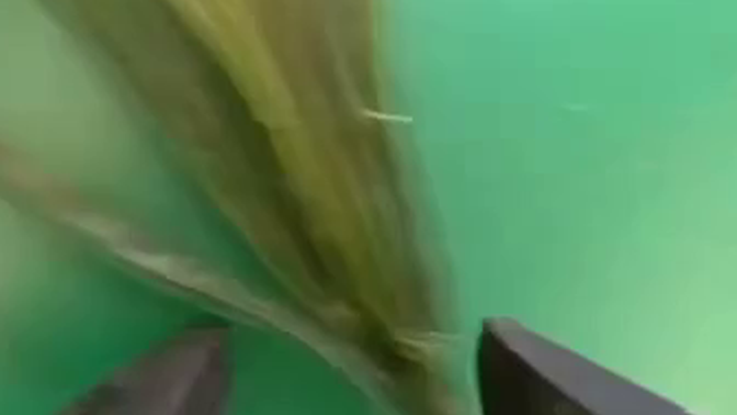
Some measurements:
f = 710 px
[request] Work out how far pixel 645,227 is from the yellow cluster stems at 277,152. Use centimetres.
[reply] approx. 6.8 centimetres
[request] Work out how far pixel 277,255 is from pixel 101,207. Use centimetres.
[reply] approx. 2.7 centimetres
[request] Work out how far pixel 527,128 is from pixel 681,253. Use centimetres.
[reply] approx. 3.6 centimetres
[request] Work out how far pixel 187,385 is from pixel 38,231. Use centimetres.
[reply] approx. 3.7 centimetres
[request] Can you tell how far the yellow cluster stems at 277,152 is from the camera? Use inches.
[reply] approx. 4.1 inches
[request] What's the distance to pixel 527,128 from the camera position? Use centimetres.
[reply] approx. 12.5 centimetres
